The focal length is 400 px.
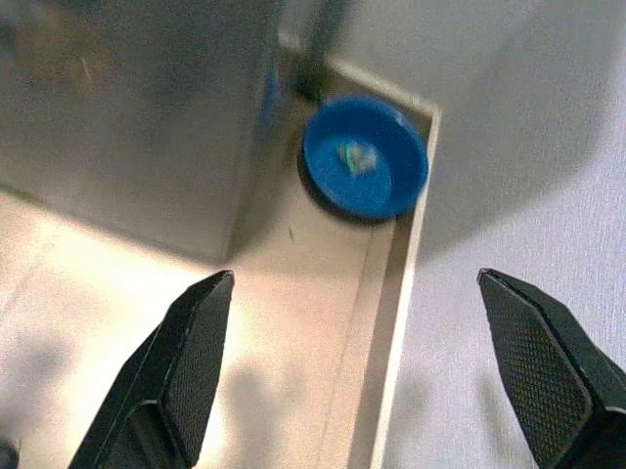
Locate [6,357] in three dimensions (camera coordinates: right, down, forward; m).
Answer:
(-0.487, 0.202, 0.620)

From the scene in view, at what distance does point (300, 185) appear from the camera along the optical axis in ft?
2.926

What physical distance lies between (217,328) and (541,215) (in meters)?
0.476

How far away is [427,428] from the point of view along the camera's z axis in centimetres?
54.2

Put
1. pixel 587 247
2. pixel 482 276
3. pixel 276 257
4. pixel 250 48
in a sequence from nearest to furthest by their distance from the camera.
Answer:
pixel 482 276
pixel 250 48
pixel 587 247
pixel 276 257

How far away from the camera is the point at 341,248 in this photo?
2.851 ft

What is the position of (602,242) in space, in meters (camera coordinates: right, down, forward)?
(0.273, 0.013, 0.373)

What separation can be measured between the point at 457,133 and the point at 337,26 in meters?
0.340

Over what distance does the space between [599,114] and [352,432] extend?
632mm

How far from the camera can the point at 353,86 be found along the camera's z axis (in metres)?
0.937

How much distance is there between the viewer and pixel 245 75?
29.5cm

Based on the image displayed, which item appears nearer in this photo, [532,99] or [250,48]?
[250,48]

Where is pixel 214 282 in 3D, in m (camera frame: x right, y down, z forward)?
(-0.026, 0.014, 0.102)

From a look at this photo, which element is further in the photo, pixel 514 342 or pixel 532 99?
pixel 532 99

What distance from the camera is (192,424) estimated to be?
0.079 meters

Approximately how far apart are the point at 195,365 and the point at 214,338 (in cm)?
1.5

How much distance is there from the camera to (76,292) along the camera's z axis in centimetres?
68.6

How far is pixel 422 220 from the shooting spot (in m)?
0.833

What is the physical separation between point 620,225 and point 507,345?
1.158 feet

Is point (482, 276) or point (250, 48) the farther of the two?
point (250, 48)

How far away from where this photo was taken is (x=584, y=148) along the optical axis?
0.443 m

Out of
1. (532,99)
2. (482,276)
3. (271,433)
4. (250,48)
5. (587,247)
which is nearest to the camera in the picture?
(482,276)

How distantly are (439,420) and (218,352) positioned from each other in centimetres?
51.2
